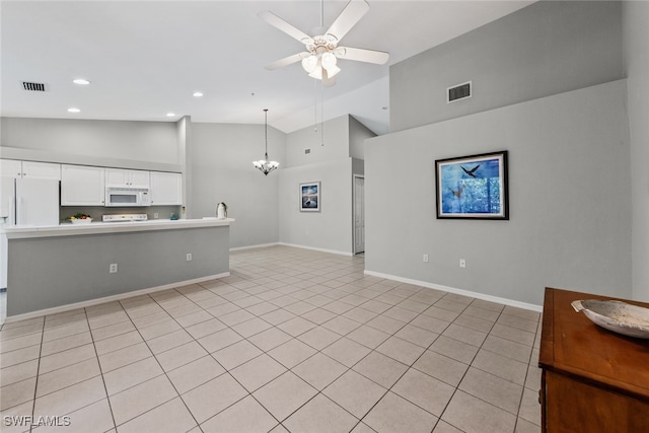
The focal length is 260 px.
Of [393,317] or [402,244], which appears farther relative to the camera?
[402,244]

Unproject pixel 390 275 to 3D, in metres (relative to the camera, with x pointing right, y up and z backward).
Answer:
(1.18, -1.04, -4.61)

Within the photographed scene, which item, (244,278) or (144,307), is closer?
(144,307)

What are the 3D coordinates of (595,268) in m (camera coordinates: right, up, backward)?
(2.93, -0.56, -2.81)

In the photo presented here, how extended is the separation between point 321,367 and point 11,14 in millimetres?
4375

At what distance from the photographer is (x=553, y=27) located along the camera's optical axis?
316 centimetres

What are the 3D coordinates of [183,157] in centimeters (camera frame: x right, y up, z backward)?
(-355, 148, -653)

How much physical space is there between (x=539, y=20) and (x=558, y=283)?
10.6 ft

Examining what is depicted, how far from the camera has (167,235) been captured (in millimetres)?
4164

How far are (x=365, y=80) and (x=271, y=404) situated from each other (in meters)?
5.40

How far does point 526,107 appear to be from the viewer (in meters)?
3.20

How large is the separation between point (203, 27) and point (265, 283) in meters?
3.70

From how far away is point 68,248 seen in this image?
3.29 m

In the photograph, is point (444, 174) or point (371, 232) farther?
point (371, 232)

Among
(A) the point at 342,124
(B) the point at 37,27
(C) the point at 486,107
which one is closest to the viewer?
(B) the point at 37,27

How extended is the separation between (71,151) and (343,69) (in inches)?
228

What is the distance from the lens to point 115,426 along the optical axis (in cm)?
155

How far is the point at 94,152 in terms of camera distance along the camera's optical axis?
5.65 metres

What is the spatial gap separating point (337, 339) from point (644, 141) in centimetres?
305

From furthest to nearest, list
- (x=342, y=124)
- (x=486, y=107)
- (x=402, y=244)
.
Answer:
(x=342, y=124) > (x=402, y=244) > (x=486, y=107)

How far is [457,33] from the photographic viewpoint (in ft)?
12.5

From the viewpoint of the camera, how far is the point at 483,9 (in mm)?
3338

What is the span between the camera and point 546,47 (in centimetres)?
322
